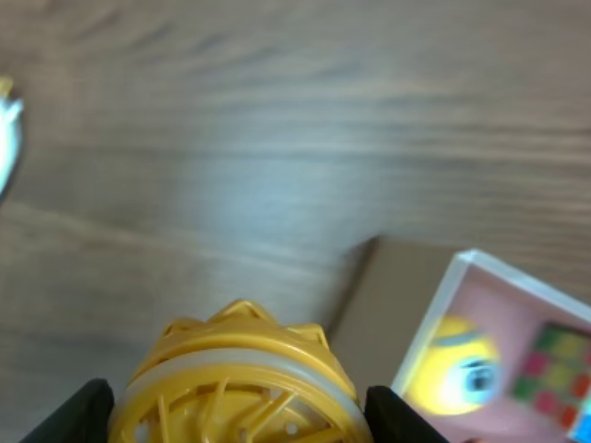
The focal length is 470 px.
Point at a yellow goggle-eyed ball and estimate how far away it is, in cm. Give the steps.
Location: (452, 382)
Edges: (438, 413), (480, 330)
Span in the image = sqrt((480 - 438)**2 + (413 - 330)**2) = 93 px
Real span ~ 5.1 cm
Depth = focal length * real span / span in the image = 470 * 5.1 / 93 = 25.8 cm
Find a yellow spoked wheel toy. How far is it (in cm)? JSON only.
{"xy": [236, 422], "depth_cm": 8.1}
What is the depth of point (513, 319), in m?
0.308
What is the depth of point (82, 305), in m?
0.275
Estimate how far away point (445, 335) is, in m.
0.249
